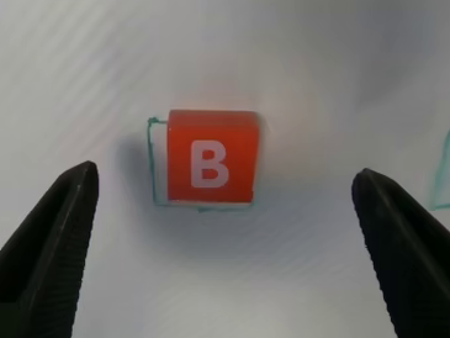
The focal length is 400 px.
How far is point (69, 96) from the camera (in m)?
0.140
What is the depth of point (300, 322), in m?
0.195
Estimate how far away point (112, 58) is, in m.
0.133
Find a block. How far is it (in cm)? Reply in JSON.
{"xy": [211, 136], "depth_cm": 13.0}
